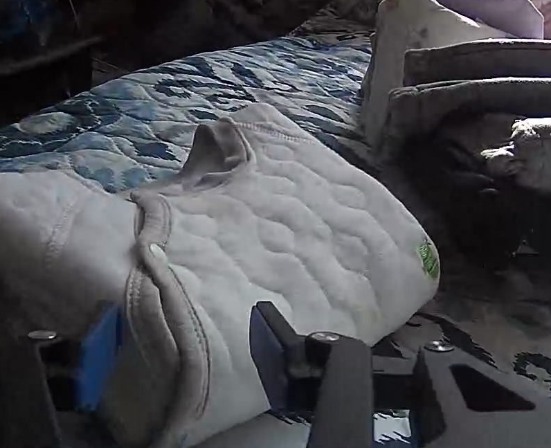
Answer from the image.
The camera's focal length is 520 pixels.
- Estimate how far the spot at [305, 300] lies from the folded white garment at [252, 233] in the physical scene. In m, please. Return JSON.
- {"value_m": 0.04}
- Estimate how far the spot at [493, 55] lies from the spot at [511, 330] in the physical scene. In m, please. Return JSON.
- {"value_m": 0.21}
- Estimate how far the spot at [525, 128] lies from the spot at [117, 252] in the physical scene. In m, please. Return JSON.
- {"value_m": 0.26}
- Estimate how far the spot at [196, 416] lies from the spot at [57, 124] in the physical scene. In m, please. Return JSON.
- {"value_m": 0.32}
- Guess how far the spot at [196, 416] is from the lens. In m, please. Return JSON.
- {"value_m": 0.17}
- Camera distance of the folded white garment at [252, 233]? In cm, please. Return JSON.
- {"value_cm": 24}
